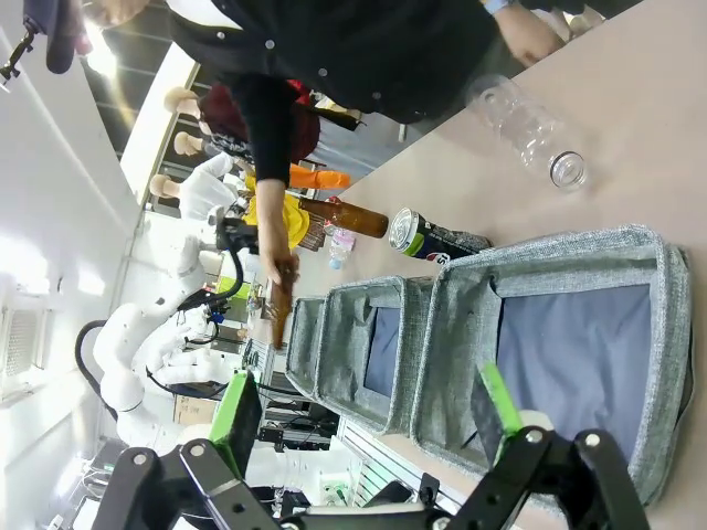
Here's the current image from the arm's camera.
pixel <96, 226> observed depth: 3.64 meters
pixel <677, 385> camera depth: 0.21 meters
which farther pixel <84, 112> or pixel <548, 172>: pixel <84, 112>
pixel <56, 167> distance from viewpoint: 2.41 meters
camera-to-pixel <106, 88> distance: 3.80 meters
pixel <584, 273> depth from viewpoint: 0.34 meters
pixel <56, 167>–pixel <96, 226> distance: 1.35 meters
